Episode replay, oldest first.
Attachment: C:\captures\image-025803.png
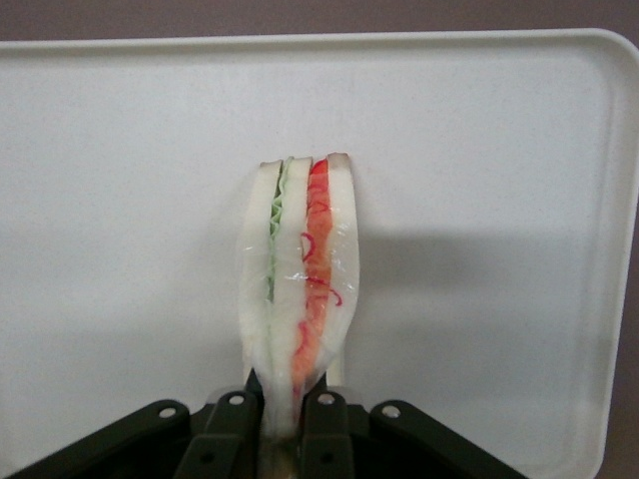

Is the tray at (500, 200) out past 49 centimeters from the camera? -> no
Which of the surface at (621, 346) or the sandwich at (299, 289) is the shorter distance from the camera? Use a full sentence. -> Between the surface at (621, 346) and the sandwich at (299, 289), the one more in the foreground is the sandwich at (299, 289).
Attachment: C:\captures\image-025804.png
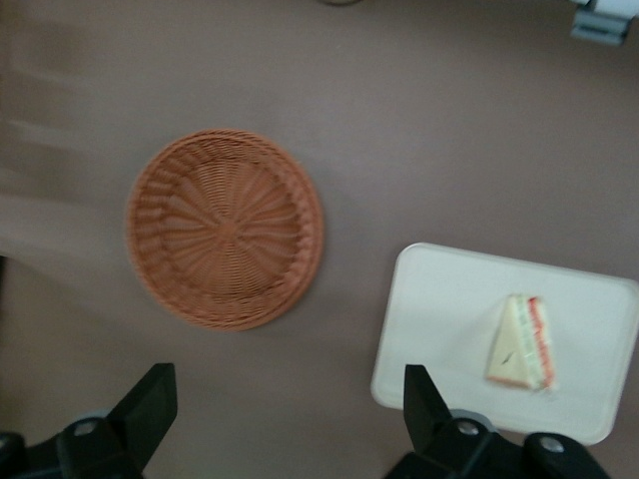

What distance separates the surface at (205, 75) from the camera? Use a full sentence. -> By my estimate, the surface at (205, 75) is 60.4 centimeters from the camera.
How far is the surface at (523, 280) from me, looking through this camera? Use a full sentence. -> In this image, the depth of the surface at (523, 280) is roughly 59.5 centimeters.
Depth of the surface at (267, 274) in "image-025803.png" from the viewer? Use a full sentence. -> Relative to the camera, the surface at (267, 274) in "image-025803.png" sits at a depth of 15.0 centimeters.
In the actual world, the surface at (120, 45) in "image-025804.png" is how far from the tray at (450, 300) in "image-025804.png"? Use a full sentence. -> A straight line from the surface at (120, 45) in "image-025804.png" to the tray at (450, 300) in "image-025804.png" would be 65.1 centimeters long.
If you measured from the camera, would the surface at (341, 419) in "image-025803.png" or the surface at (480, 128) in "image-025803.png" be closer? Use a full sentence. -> Comparing the surface at (341, 419) in "image-025803.png" and the surface at (480, 128) in "image-025803.png", the smaller distance from the camera belongs to the surface at (341, 419) in "image-025803.png".
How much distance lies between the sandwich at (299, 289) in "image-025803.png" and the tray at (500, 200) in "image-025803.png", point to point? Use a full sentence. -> The estimated distance from the tray at (500, 200) in "image-025803.png" to the sandwich at (299, 289) in "image-025803.png" is 13.2 centimeters.
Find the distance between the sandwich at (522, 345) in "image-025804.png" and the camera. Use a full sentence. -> The z-distance from the camera to the sandwich at (522, 345) in "image-025804.png" is 60.0 centimeters.
